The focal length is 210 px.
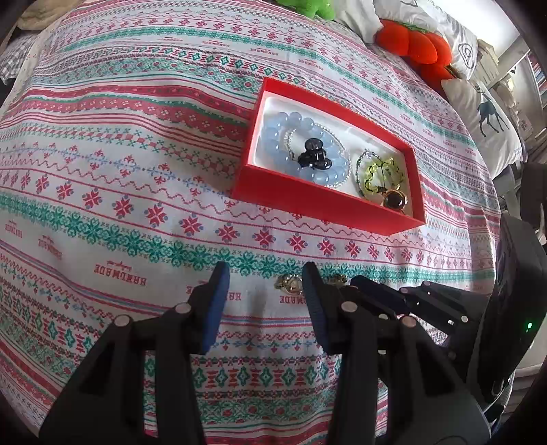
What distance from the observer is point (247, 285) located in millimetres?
147

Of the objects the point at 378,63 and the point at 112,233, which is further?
the point at 378,63

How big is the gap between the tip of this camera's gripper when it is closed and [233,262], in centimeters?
2.8

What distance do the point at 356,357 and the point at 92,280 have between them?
0.514 feet

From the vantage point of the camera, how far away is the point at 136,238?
0.126 metres

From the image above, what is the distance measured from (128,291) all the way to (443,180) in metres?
0.485

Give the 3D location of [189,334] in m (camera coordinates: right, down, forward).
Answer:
(-0.027, 0.043, 0.064)

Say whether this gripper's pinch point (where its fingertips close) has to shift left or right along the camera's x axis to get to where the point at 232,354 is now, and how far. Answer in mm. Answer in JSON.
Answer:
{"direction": "left", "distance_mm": 23}

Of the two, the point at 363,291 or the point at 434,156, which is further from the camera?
the point at 434,156

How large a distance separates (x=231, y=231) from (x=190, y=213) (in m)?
0.034

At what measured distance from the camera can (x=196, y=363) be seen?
11.4 centimetres

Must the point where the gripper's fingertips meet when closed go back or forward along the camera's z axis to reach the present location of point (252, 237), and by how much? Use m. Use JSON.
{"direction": "forward", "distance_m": 0.029}

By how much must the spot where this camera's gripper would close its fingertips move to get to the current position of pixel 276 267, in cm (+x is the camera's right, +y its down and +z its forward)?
(1.0, 0.4, 2.6)

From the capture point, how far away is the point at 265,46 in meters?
0.231

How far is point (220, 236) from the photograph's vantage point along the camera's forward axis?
0.501ft

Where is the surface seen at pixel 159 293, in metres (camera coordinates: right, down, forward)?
(-0.071, 0.053, 0.124)

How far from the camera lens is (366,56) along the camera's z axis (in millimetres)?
285

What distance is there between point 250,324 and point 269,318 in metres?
0.015

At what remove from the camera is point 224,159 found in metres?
0.176

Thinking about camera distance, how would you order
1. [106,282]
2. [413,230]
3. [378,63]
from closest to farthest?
[106,282] → [413,230] → [378,63]

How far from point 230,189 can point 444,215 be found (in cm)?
34.2

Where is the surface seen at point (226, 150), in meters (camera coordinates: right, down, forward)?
(-0.033, -0.058, 0.179)

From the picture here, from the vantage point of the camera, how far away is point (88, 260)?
4.18 inches

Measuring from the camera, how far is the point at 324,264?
6.63 inches

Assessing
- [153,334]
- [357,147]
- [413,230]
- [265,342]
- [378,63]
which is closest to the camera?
[153,334]

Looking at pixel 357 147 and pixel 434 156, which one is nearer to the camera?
pixel 357 147

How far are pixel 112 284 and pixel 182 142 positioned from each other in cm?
12.5
